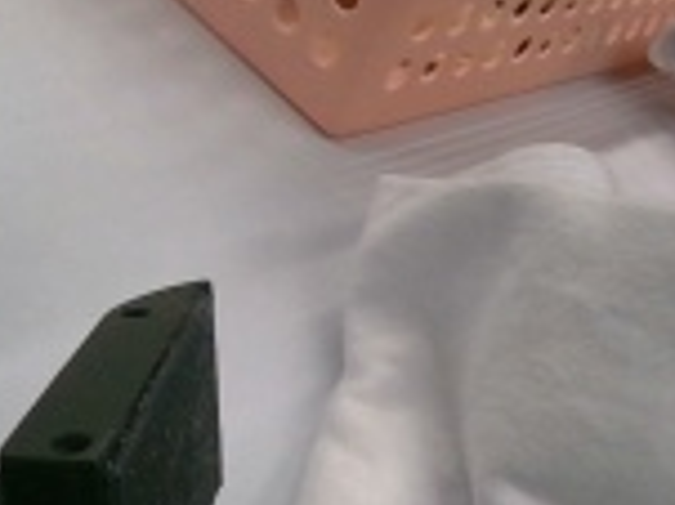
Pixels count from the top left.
**From this vantage point, how far off is pixel (265, 82) in inches?**
10.8

**Which of these is closer to the viewer: pixel (364, 176) or pixel (78, 310)?**
pixel (78, 310)

**Is it the case that pixel (377, 158) is closer to the camera than pixel (498, 301)?**
no

